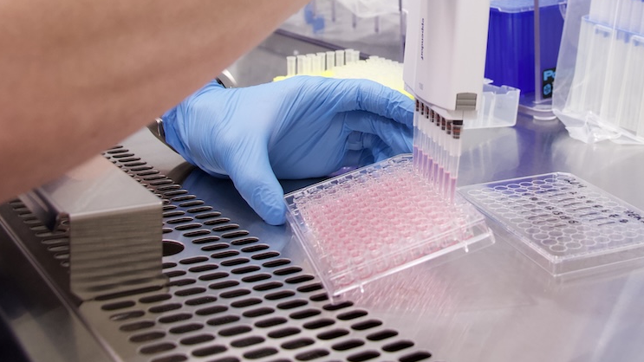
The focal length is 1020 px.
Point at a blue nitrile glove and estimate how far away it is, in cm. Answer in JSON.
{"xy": [288, 132], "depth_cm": 63.4}
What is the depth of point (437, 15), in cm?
54.5
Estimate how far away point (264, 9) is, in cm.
44.3
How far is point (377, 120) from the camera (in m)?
0.662
